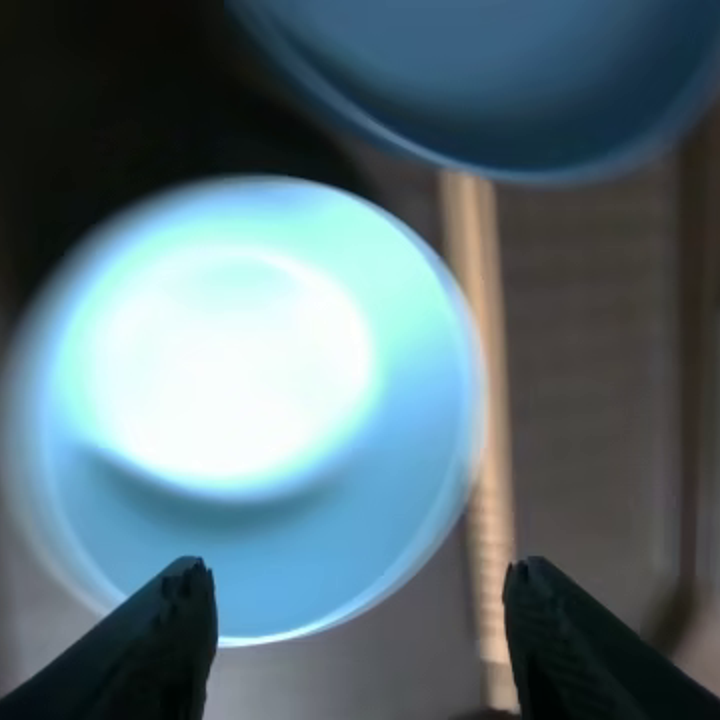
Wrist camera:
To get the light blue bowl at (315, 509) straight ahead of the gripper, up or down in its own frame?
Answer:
down
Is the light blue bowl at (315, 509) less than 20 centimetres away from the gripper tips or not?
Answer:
yes
